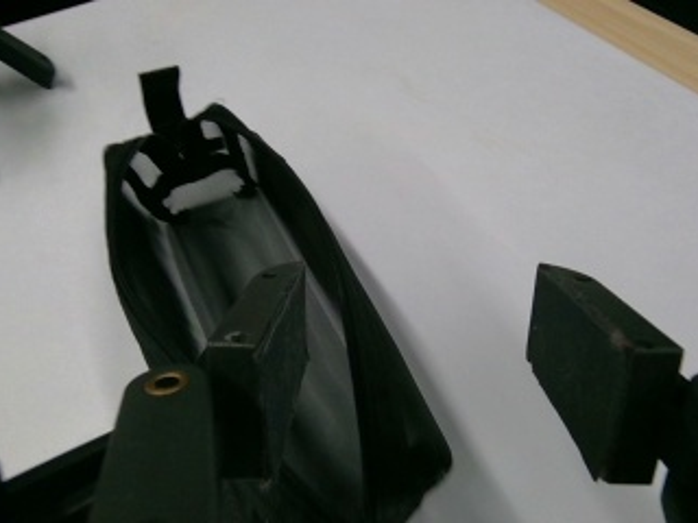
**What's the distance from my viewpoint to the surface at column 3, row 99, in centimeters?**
Depth: 36.3 centimeters.

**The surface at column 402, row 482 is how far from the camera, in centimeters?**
I'd say 13.4 centimeters.

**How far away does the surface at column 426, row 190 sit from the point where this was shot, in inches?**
Roughly 10.7 inches from the viewpoint.

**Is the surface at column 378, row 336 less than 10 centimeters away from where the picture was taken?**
no

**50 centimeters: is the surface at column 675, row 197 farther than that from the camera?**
no

